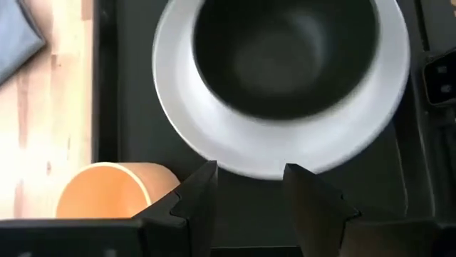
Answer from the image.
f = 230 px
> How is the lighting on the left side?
Bright, with some glare
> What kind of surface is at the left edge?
A light wooden surface
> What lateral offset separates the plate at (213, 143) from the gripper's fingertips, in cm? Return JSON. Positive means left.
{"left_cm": 3.0}
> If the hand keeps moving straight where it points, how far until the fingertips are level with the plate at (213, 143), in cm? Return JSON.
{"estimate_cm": 15.8}
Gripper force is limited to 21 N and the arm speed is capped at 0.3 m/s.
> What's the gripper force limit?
21 N
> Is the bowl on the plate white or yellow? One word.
Black
